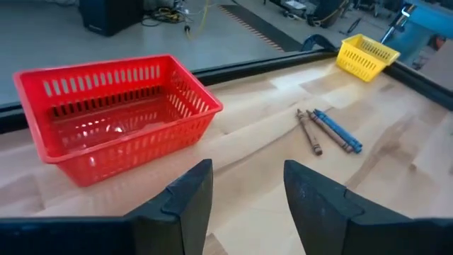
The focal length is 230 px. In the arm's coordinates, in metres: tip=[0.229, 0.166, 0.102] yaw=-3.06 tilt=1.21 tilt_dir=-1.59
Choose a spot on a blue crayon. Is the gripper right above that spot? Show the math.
Blue crayon: pixel (338, 131)
Spot straight below the gripper: below the image
Error right in the image ≈ 0.186 m
Error up in the image ≈ 0.186 m
Image right, in the arm's axes = (cos(yaw), sin(yaw)) = (cos(-3.06), sin(-3.06)) = (-0.997, -0.082)
Image up, in the arm's axes = (-sin(yaw), cos(yaw)) = (0.082, -0.997)
Move = error right × image right + error up × image up = 0.186 × (-0.997, -0.082) + 0.186 × (0.082, -0.997) = (-0.170, -0.201) m
Target = tip + move = (0.229, 0.166) + (-0.170, -0.201) = (0.059, -0.035) m
Distance to move = √((-0.170)² + (-0.201)²) = 0.263 m
Lined up (within 0.02 m)? 0.263 ≥ 0.02, so no
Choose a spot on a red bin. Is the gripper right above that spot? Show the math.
Red bin: pixel (112, 112)
Spot straight below the gripper: below the image
Error right in the image ≈ -0.122 m
Error up in the image ≈ 0.142 m
Image right, in the arm's axes = (cos(yaw), sin(yaw)) = (cos(-3.06), sin(-3.06)) = (-0.997, -0.082)
Image up, in the arm's axes = (-sin(yaw), cos(yaw)) = (0.082, -0.997)
Move = error right × image right + error up × image up = -0.122 × (-0.997, -0.082) + 0.142 × (0.082, -0.997) = (0.133, -0.132) m
Target = tip + move = (0.229, 0.166) + (0.133, -0.132) = (0.362, 0.034) m
Distance to move = √(0.133² + (-0.132)²) = 0.187 m
Lined up (within 0.02 m)? 0.187 ≥ 0.02, so no
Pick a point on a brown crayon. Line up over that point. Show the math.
Brown crayon: pixel (308, 132)
Spot straight below the gripper: below the image
Error right in the image ≈ 0.137 m
Error up in the image ≈ 0.177 m
Image right, in the arm's axes = (cos(yaw), sin(yaw)) = (cos(-3.06), sin(-3.06)) = (-0.997, -0.082)
Image up, in the arm's axes = (-sin(yaw), cos(yaw)) = (0.082, -0.997)
Move = error right × image right + error up × image up = 0.137 × (-0.997, -0.082) + 0.177 × (0.082, -0.997) = (-0.122, -0.188) m
Target = tip + move = (0.229, 0.166) + (-0.122, -0.188) = (0.107, -0.022) m
Distance to move = √((-0.122)² + (-0.188)²) = 0.224 m
Lined up already (within 0.02 m)? 0.224 ≥ 0.02, so no
